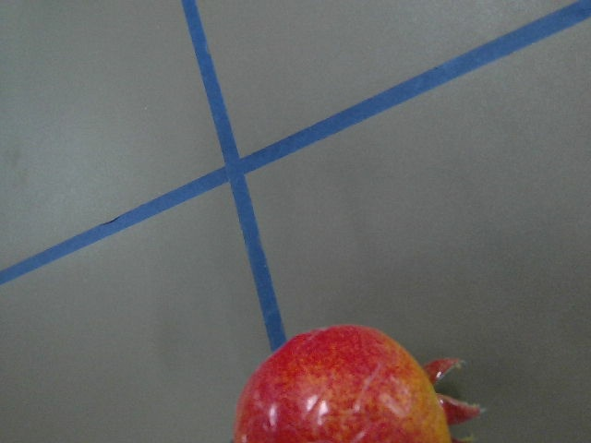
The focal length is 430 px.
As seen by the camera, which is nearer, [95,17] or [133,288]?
[133,288]

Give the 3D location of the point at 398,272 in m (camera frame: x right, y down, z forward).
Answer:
(0.048, 0.025, 0.201)

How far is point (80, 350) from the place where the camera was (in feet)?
0.889

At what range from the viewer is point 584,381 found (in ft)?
0.545

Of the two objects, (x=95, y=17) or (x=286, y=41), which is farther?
(x=95, y=17)

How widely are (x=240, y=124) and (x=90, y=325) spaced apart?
6.27 inches

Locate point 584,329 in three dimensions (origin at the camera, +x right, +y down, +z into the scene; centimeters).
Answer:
(11.5, 4.4, 16.9)

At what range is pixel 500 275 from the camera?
18.4 centimetres

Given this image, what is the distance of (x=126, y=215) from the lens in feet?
0.893

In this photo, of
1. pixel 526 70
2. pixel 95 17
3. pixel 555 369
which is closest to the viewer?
pixel 555 369

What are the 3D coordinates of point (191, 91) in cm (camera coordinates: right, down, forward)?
(-6.5, -8.0, 26.7)

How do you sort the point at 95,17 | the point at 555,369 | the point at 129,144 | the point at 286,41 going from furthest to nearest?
the point at 95,17 → the point at 129,144 → the point at 286,41 → the point at 555,369

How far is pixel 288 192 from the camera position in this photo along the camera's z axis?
0.754ft

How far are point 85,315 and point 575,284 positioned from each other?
27.1 centimetres

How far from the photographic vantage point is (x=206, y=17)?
0.272m

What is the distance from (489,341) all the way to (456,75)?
0.407ft

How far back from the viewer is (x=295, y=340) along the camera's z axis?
0.511 ft

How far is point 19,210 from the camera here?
313 millimetres

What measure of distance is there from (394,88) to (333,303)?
11.3 centimetres

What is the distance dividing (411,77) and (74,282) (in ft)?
0.798

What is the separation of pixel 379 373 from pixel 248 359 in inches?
4.07

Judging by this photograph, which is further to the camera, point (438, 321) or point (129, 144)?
point (129, 144)

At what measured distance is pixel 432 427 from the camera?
0.135m
